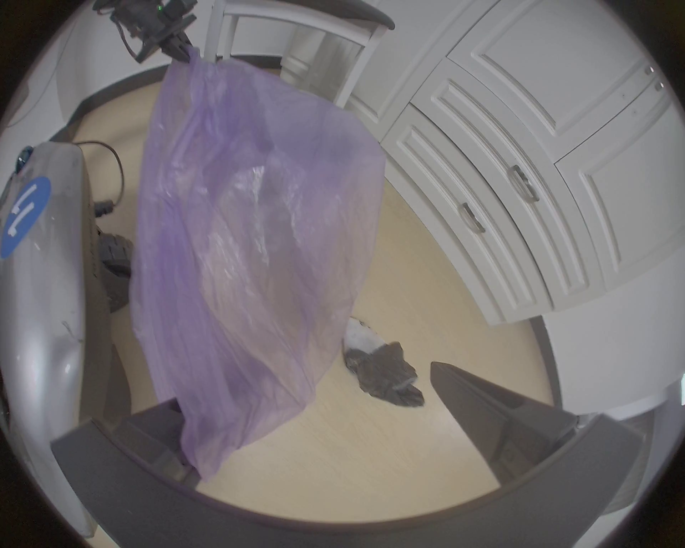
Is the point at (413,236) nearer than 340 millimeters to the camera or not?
Nope
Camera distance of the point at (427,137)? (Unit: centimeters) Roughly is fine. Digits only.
45
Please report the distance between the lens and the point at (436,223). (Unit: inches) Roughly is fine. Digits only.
23
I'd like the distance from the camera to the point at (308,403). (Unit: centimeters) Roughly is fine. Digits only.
29
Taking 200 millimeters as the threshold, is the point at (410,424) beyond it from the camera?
Yep
